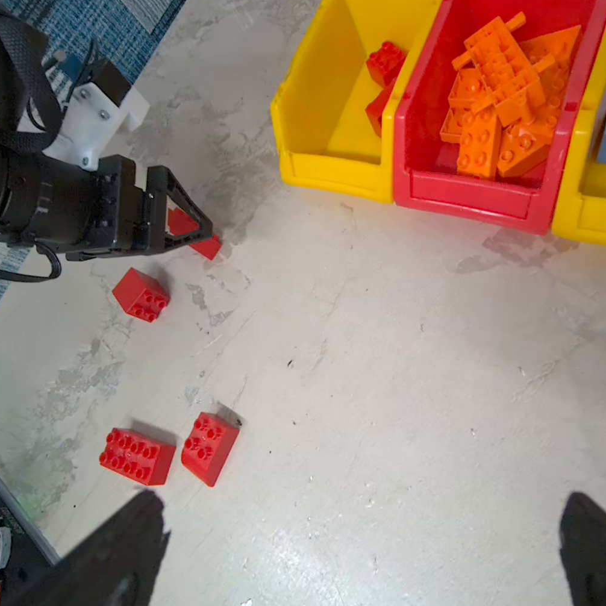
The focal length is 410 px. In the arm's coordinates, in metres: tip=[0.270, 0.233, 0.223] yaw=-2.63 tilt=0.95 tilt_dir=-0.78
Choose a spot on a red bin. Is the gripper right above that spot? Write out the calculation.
Red bin: at (471, 198)
Going straight down, the gripper lands at: (469, 502)
Offset right in the picture ≈ 0.030 m
Offset up in the picture ≈ 0.191 m
Picture right, in the arm's axes = (cos(yaw), sin(yaw)) = (cos(-2.63), sin(-2.63)) = (-0.872, -0.490)
Picture up, in the arm's axes = (-sin(yaw), cos(yaw)) = (0.490, -0.872)
Move = offset right × picture right + offset up × picture up = 0.030 × (-0.872, -0.490) + 0.191 × (0.490, -0.872) = (0.067, -0.181) m
Goal = tip + move = (0.270, 0.233) + (0.067, -0.181) = (0.337, 0.052) m
Distance to move = √(0.067² + (-0.181)²) = 0.193 m
Lined up (within 0.02 m)? 0.193 ≥ 0.02, so no
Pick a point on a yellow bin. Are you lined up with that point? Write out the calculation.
Yellow bin: at (334, 143)
Going straight down, the gripper lands at: (469, 502)
Offset right in the picture ≈ -0.098 m
Offset up in the picture ≈ 0.312 m
Picture right, in the arm's axes = (cos(yaw), sin(yaw)) = (cos(-2.63), sin(-2.63)) = (-0.872, -0.490)
Picture up, in the arm's axes = (-sin(yaw), cos(yaw)) = (0.490, -0.872)
Move = offset right × picture right + offset up × picture up = -0.098 × (-0.872, -0.490) + 0.312 × (0.490, -0.872) = (0.238, -0.224) m
Goal = tip + move = (0.270, 0.233) + (0.238, -0.224) = (0.508, 0.009) m
Distance to move = √(0.238² + (-0.224)²) = 0.327 m
Lined up (within 0.02 m)? 0.327 ≥ 0.02, so no
